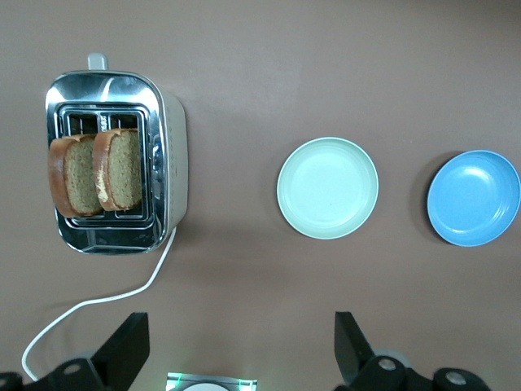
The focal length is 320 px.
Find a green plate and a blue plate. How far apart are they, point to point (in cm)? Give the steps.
Green plate: at (326, 186), depth ≈ 62.5 cm
Blue plate: at (475, 197), depth ≈ 64.5 cm
Gap in the image plane ≈ 31.3 cm
Depth gap = 64.5 − 62.5 = 2.0 cm
Straight-line distance = √(gap in the image plane² + depth gap²) = √(31.3² + 2.0²) = 31.4 cm
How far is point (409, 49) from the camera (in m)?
0.59
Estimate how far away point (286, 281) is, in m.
0.66
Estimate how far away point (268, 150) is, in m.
0.61
